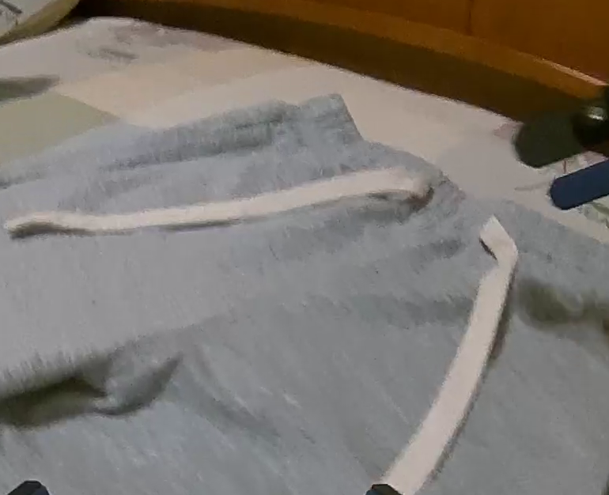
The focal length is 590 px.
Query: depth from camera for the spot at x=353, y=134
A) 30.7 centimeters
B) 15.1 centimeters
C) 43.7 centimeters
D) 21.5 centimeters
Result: C) 43.7 centimeters
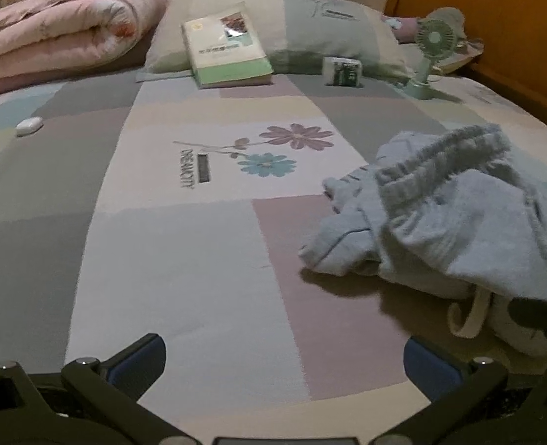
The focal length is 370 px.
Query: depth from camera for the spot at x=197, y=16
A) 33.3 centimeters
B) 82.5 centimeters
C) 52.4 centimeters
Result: B) 82.5 centimeters
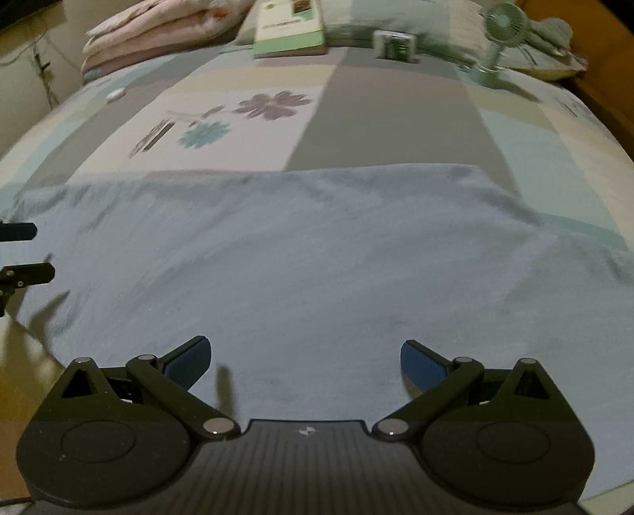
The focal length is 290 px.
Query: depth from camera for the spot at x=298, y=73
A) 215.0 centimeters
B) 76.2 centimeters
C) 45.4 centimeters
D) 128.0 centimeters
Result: C) 45.4 centimeters
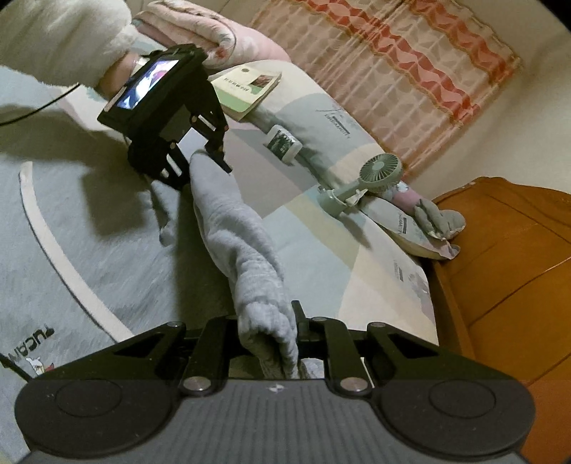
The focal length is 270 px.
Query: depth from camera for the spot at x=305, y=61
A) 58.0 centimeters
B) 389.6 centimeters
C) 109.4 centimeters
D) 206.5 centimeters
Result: D) 206.5 centimeters
